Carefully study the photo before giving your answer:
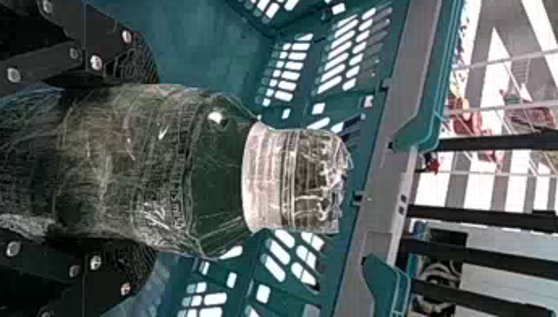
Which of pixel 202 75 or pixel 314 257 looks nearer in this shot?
pixel 314 257

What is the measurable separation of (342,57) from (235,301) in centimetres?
24.2

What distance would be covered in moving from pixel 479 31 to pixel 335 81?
3151mm

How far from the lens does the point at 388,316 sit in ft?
0.66

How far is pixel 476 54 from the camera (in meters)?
2.81

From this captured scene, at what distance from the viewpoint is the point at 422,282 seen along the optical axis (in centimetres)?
139.7

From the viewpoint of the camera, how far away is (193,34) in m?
0.39

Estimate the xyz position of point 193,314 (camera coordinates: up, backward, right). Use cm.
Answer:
(-15.1, -33.9, -8.3)

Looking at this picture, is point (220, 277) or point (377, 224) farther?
point (220, 277)

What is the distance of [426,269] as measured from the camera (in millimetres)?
1900

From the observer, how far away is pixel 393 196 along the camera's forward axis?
0.23 metres

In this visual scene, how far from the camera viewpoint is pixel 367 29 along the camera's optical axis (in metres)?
0.32

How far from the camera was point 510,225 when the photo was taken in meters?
1.24

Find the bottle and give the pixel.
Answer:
(133,170)

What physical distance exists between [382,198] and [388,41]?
0.14m

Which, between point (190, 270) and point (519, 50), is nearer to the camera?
point (190, 270)

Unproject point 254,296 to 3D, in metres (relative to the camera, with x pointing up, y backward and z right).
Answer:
(-0.116, -0.293, -0.020)

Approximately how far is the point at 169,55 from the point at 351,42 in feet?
0.62
